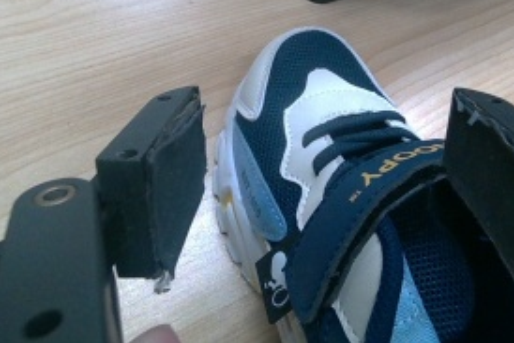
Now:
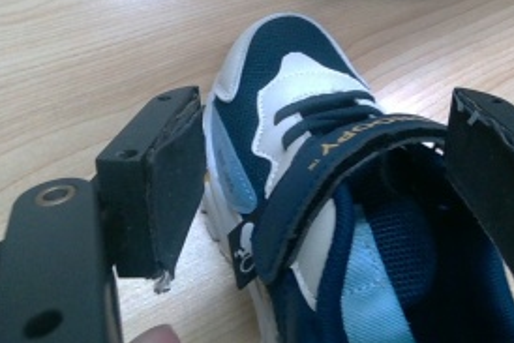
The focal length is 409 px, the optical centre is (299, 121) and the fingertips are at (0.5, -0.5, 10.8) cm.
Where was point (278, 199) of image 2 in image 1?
[315, 231]
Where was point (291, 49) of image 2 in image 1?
[316, 66]
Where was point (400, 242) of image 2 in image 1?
[437, 274]
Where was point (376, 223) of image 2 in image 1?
[410, 253]
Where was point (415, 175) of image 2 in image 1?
[453, 204]
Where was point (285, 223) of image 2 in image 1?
[326, 259]
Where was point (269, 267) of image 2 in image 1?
[308, 305]
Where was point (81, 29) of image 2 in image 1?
[96, 39]
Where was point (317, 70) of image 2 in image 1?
[344, 88]
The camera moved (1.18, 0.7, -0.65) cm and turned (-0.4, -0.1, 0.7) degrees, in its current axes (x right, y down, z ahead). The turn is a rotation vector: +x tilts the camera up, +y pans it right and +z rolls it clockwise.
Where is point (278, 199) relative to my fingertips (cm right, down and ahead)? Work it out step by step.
Same point in image 1: (315, 231)
Lens distortion: small
Corrected for the turn = (315, 231) rotated by (0.4, 0.1, -0.7) degrees = (317, 228)
Disparity in x = 317 − 278 = 39 px
Pixels from centre = 317 − 299 = 18 px
Depth = (focal length × move right − pixels from centre × move ahead) ÷ disparity = (409 × 1.18 − 18 × (-0.65)) ÷ 39 = (482.62 − (-11.7)) ÷ 39 = 494.32 ÷ 39 = 12.7 cm
Right of the camera = (x − centre x) × depth ÷ focal length = (278 − 299) × 12.7 ÷ 409 = -0.7 cm
Down from the camera = (y − centre y) × depth ÷ focal length = (199 − 121) × 12.7 ÷ 409 = 2.4 cm
From the fingertips = (right, down, depth) − fingertips = (-0.7, 2.4, 12.7) − (0.5, -0.5, 10.8) = (-1.2, 2.9, 1.9) cm
Between the fingers? no
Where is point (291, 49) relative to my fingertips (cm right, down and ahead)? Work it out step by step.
Same point in image 1: (316, 66)
Lens distortion: small
Corrected for the turn = (316, 66) rotated by (0.4, 0.1, -0.7) degrees = (316, 63)
Disparity in x = 316 − 291 = 25 px
Pixels from centre = 316 − 299 = 17 px
Depth = (focal length × move right − pixels from centre × move ahead) ÷ disparity = (409 × 1.18 − 17 × (-0.65)) ÷ 25 = (482.62 − (-11.05)) ÷ 25 = 493.67 ÷ 25 = 19.7 cm
Right of the camera = (x − centre x) × depth ÷ focal length = (291 − 299) × 19.7 ÷ 409 = -0.4 cm
Down from the camera = (y − centre y) × depth ÷ focal length = (49 − 121) × 19.7 ÷ 409 = -3.5 cm
From the fingertips = (right, down, depth) − fingertips = (-0.4, -3.5, 19.7) − (0.5, -0.5, 10.8) = (-0.9, -3.0, 8.9) cm
Between the fingers? no
